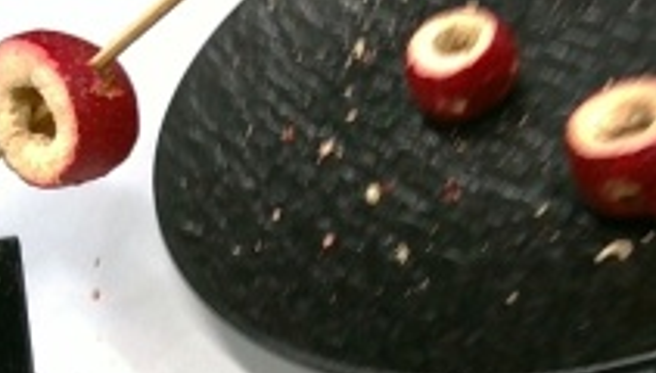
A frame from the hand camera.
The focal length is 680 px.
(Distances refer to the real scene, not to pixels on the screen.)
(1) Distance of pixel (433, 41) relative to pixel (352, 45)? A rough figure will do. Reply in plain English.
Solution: Going straight from pixel (352, 45) to pixel (433, 41) covers 5 centimeters.
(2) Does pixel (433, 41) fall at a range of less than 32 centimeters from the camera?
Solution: yes
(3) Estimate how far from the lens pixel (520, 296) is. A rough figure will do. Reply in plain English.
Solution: From where the picture was taken, pixel (520, 296) is about 14 centimeters away.
